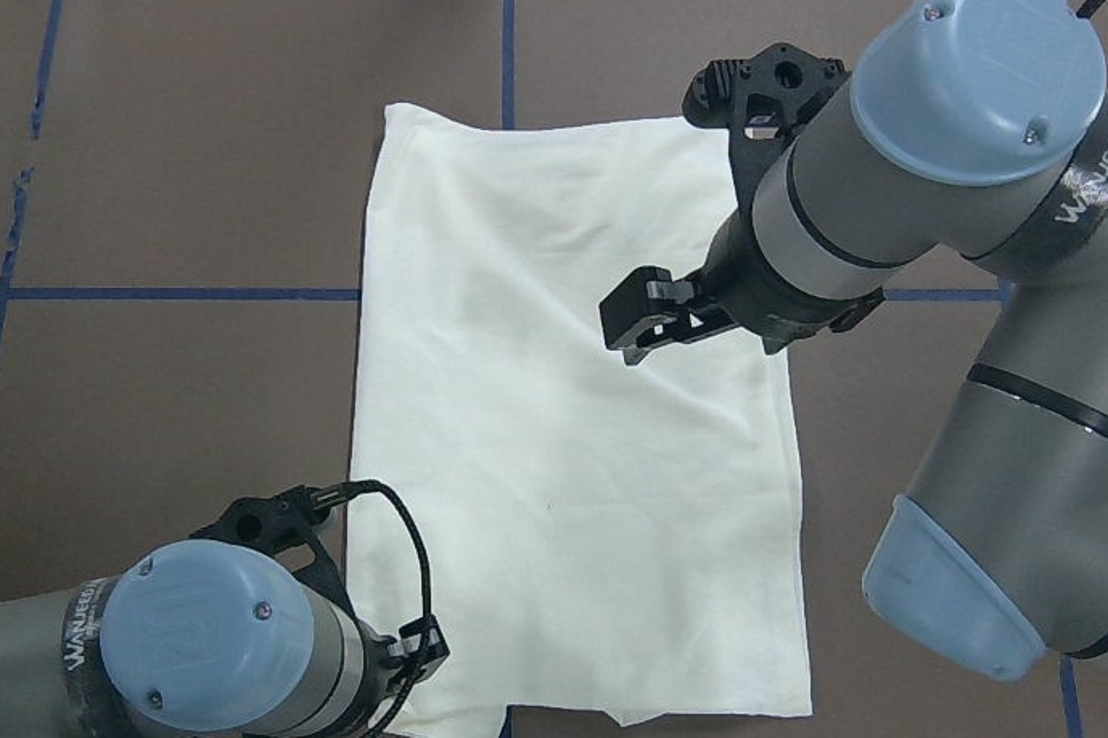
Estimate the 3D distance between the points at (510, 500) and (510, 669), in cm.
12.5
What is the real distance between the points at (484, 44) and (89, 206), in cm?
36.3
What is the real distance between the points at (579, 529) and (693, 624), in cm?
10.6
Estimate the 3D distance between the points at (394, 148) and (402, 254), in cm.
9.7
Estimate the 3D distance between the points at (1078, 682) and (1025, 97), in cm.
54.7
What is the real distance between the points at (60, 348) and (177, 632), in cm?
50.9
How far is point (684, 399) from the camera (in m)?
0.855
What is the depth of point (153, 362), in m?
0.878
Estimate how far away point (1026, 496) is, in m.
0.429
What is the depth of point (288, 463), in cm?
85.1
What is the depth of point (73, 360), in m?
0.876
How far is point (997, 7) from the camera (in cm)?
39.0
